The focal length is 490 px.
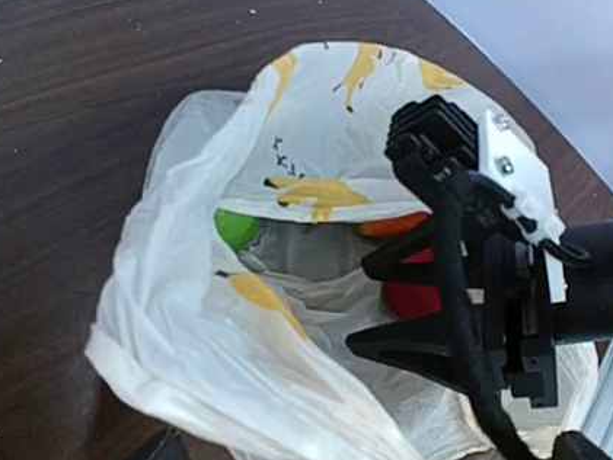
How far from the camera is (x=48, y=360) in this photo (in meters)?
0.270

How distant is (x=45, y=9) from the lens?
41.0 cm

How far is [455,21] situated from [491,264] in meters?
0.676

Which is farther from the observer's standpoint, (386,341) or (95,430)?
(95,430)

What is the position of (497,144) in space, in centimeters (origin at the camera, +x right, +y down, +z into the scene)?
(6.5, -2.9, 15.6)

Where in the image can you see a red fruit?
[414, 288]

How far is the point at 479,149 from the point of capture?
15.3 cm

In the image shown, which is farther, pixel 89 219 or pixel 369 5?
pixel 369 5

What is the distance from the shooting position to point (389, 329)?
8.61 inches

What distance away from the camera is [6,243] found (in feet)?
0.967

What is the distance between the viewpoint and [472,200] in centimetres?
15.7

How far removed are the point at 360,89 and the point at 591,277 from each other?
0.198 metres

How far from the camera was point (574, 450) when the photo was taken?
78 millimetres

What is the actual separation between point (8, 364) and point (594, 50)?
0.769 m

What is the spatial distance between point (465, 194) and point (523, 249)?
6.0cm

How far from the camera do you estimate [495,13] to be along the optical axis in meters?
0.680

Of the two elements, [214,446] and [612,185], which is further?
[612,185]

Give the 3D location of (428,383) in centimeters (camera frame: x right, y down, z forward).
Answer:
(7.6, 9.9, 29.6)
